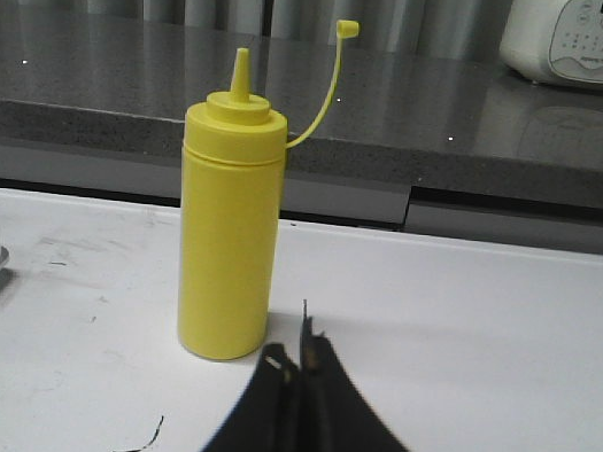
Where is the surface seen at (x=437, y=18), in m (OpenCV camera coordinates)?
(0.272, -0.416, 1.154)

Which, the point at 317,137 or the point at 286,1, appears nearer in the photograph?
the point at 317,137

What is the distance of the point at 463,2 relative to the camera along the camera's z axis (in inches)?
44.24

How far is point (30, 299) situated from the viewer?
1.378 ft

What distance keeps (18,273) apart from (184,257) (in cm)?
17.3

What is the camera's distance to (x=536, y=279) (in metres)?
0.55

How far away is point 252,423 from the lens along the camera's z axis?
3.20 inches

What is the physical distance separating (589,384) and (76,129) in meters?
0.49

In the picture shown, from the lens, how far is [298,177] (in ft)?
1.92

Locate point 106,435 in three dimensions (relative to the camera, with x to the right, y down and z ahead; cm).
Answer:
(-11.1, 11.9, 31.9)

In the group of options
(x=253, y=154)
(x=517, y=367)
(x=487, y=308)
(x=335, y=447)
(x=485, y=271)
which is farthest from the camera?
(x=485, y=271)

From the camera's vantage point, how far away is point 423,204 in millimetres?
598

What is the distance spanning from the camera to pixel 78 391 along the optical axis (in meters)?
0.35

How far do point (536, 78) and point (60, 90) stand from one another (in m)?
0.74

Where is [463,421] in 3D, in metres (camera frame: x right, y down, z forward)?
(0.103, 0.125, 0.365)

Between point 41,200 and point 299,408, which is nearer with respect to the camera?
point 299,408

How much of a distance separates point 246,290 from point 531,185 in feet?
1.15

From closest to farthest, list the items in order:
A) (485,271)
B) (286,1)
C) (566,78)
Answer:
1. (485,271)
2. (566,78)
3. (286,1)

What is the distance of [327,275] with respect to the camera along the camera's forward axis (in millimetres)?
506

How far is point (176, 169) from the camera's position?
1.901ft

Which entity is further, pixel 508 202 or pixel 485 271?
pixel 508 202

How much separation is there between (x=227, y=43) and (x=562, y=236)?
65.5 centimetres
